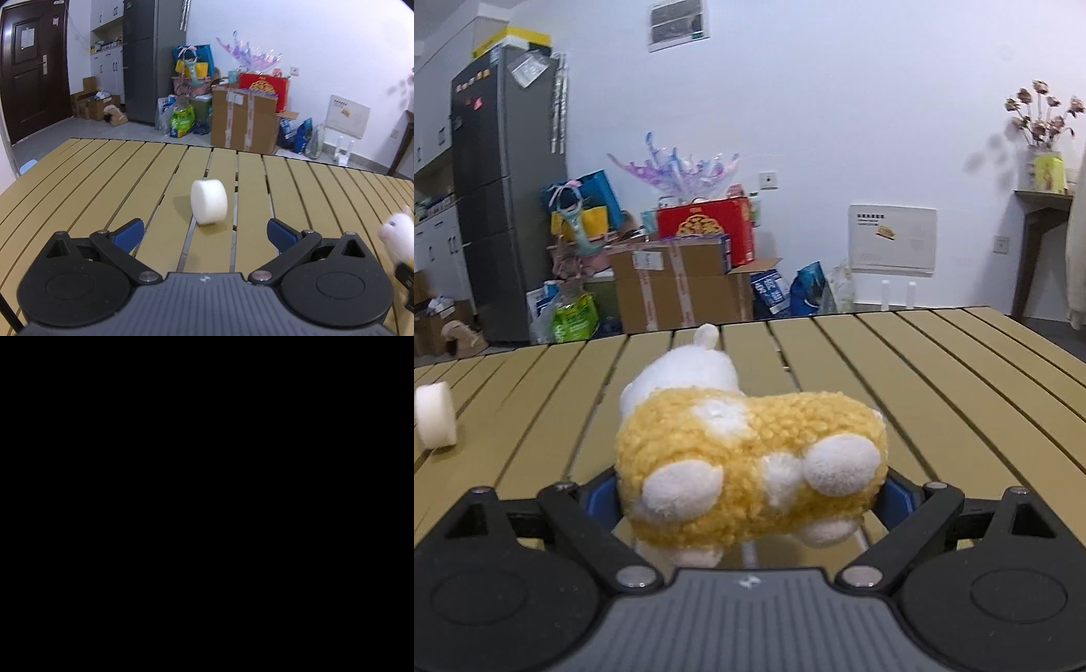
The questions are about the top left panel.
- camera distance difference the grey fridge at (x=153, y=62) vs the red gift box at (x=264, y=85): 0.29 m.
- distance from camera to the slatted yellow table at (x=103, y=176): 0.36 m.
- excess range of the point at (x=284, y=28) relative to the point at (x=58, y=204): 1.10 m.
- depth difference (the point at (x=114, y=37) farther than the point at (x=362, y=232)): 1.92 m.
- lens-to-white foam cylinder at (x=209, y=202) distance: 0.25 m.
